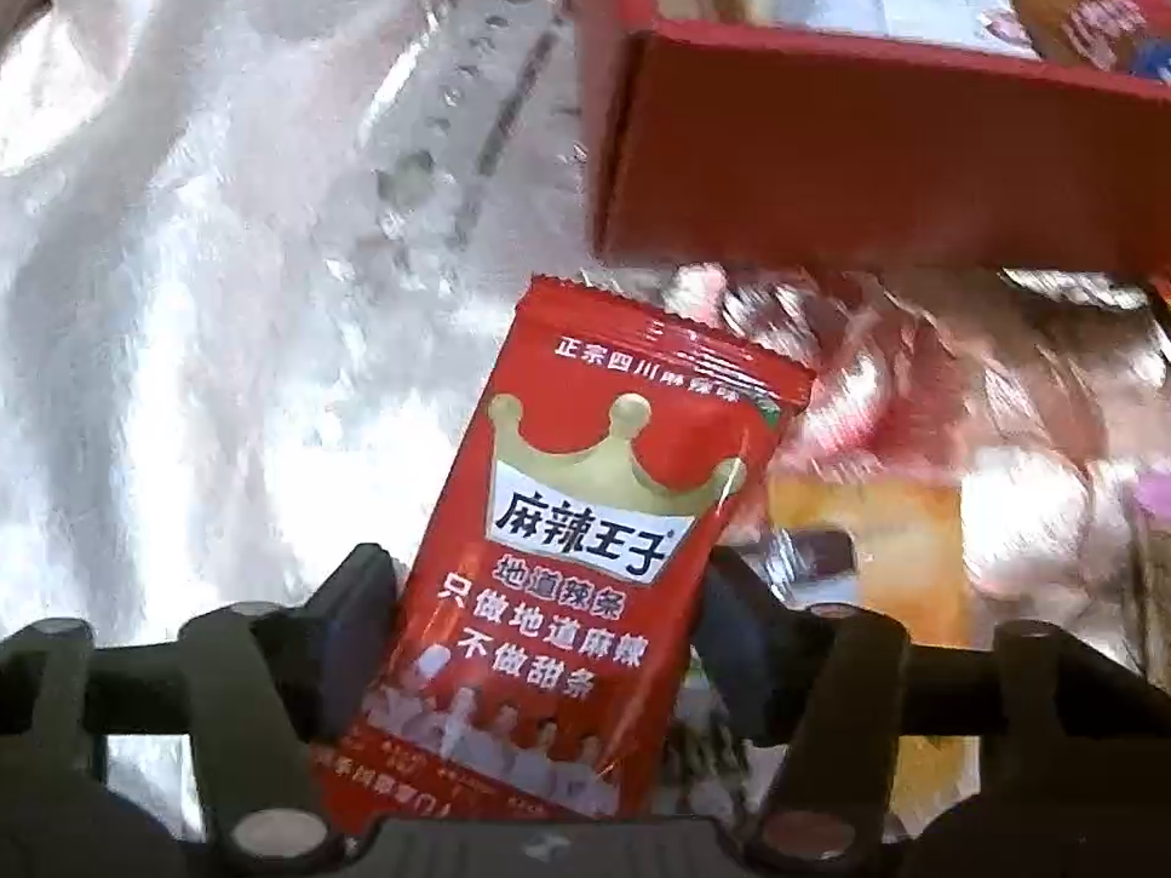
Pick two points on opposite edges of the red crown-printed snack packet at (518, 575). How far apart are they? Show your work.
Real size: about 4.9 cm
Edge pixels: (424, 538), (686, 643)
Size in pixels = sqrt((686 - 424)^2 + (643 - 538)^2) = 282 px
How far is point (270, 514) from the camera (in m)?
0.169
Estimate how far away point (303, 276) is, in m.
0.192
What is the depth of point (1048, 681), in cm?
7.7
